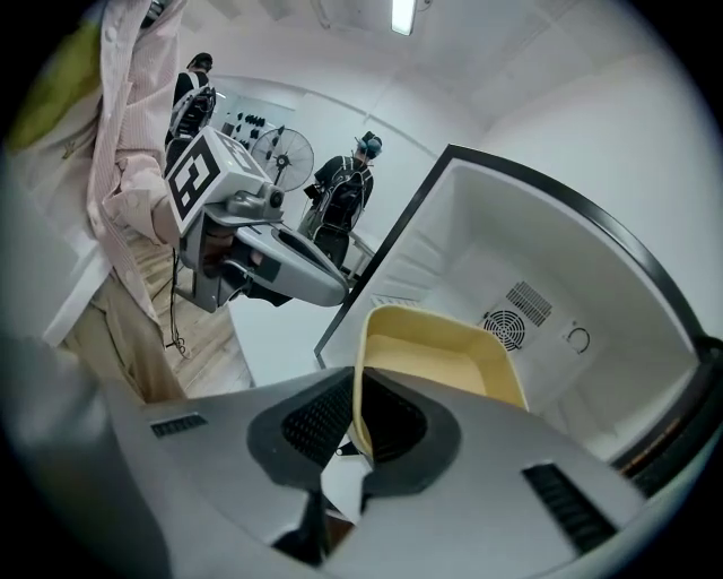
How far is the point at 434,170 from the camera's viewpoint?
7.89 inches

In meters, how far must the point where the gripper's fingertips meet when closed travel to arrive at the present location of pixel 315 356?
0.32

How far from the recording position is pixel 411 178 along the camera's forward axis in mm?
2048

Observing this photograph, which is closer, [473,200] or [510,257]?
[473,200]

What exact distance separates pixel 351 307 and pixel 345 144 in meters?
2.55

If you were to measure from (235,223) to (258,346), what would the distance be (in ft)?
1.01

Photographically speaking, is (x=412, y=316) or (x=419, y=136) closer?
(x=412, y=316)

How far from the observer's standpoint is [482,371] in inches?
5.94

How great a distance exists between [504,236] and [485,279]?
9.8 cm

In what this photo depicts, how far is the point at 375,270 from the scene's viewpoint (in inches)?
10.35

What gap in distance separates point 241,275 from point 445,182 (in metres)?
0.27

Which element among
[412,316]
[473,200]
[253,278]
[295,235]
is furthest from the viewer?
[473,200]

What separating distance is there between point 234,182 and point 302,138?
234.5 centimetres

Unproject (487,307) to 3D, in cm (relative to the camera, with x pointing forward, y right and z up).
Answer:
(30.5, 25.8, -4.5)

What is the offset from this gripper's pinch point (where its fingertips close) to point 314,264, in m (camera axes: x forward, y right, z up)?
(0.040, -0.036, 0.072)

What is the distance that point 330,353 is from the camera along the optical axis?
1.088 feet

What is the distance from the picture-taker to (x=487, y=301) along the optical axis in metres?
0.31

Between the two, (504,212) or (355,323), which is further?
(355,323)

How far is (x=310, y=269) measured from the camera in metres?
0.13

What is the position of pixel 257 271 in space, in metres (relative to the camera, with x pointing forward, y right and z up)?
(0.120, -0.083, 0.010)

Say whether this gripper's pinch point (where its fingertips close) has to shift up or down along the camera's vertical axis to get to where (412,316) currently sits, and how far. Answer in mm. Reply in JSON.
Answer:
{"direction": "up", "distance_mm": 26}

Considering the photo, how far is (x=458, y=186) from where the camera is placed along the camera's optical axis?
0.20 meters

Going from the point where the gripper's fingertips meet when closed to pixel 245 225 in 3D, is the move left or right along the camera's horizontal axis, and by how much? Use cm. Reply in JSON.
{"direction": "left", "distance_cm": 8.7}

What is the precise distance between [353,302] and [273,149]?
2.44 metres

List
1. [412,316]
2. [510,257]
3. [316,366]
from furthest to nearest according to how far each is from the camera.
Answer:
1. [316,366]
2. [510,257]
3. [412,316]

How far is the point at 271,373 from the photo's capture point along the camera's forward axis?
11.45 inches

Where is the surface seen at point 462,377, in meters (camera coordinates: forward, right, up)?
(0.148, 0.103, -0.095)
